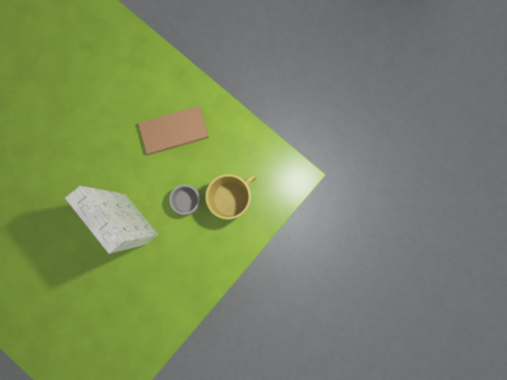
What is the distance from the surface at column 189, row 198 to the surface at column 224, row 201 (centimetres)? roughly 8.6 cm
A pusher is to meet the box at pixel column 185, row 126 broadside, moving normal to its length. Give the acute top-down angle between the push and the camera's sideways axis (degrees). roughly 74 degrees
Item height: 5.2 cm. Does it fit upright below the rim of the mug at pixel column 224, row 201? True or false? true
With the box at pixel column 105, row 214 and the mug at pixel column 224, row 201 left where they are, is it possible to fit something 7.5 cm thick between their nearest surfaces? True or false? true
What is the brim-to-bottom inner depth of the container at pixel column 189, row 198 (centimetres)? roughly 4.2 cm
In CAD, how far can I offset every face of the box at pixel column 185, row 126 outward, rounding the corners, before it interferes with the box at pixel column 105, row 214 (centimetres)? roughly 11.3 cm
